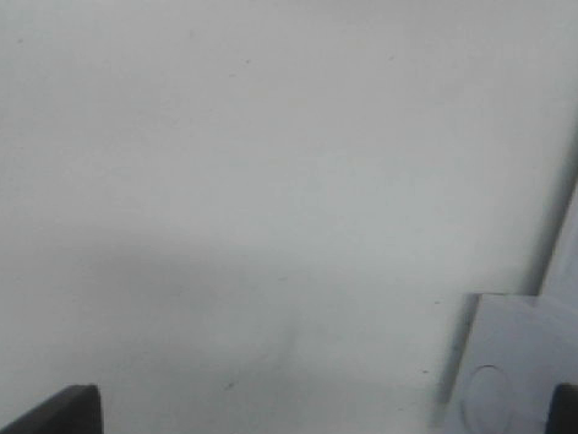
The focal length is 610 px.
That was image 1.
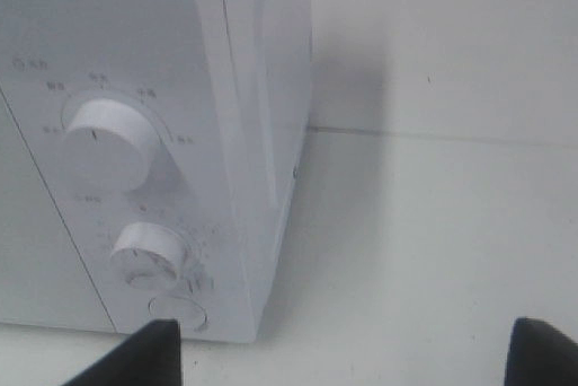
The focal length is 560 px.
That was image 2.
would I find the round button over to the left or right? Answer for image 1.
right
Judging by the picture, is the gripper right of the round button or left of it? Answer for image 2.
right
